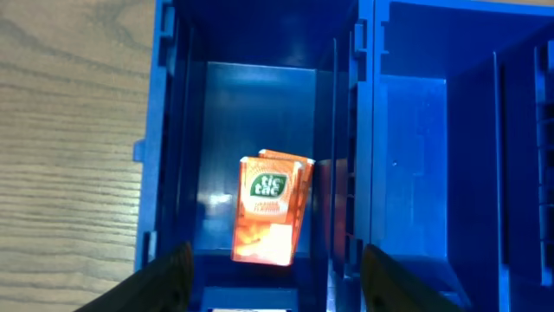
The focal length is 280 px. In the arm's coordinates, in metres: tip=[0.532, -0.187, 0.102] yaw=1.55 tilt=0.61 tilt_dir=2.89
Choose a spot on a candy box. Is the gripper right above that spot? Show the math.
Candy box: at (270, 208)
Where the gripper would land: (261, 235)
Error right in the picture ≈ 0.005 m
Error up in the picture ≈ 0.014 m
Picture right, in the arm's axes = (cos(yaw), sin(yaw)) = (cos(1.55), sin(1.55)) = (0.021, 1.000)
Picture up, in the arm's axes = (-sin(yaw), cos(yaw)) = (-1.000, 0.021)
Move = error right × picture right + error up × picture up = 0.005 × (0.021, 1.000) + 0.014 × (-1.000, 0.021) = (-0.014, 0.005) m
Target = tip + move = (0.532, -0.187) + (-0.014, 0.005) = (0.518, -0.182) m
Length of the move = √((-0.014)² + 0.005²) = 0.015 m
Lined up (within 0.02 m)? 0.015 < 0.02, so yes
